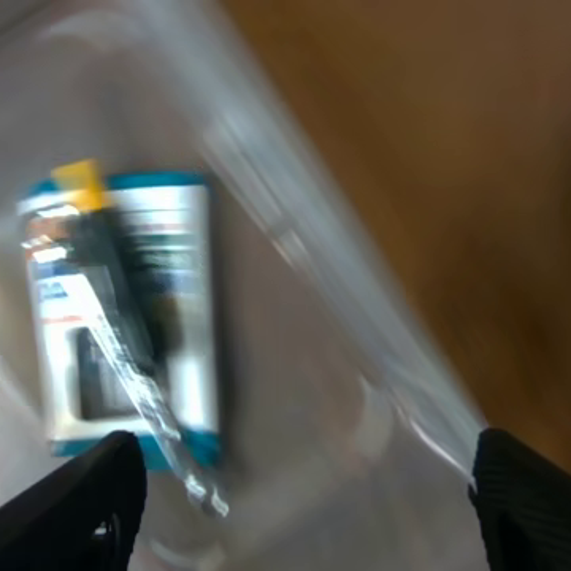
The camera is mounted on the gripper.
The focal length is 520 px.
(1) For a straight-on approach to the container @ <116, 81>, what lateral and vertical repositioning does the gripper need first?
Options: 98 mm left, 56 mm up | 98 mm right, 56 mm up | 98 mm right, 56 mm down | 98 mm left, 56 mm down
Solution: 98 mm left, 56 mm up
(2) find the forward offset of the container @ <116, 81> from the fingertips along the gripper's axis
Options: 622 mm | 367 mm | 1052 mm | 217 mm
Solution: 217 mm
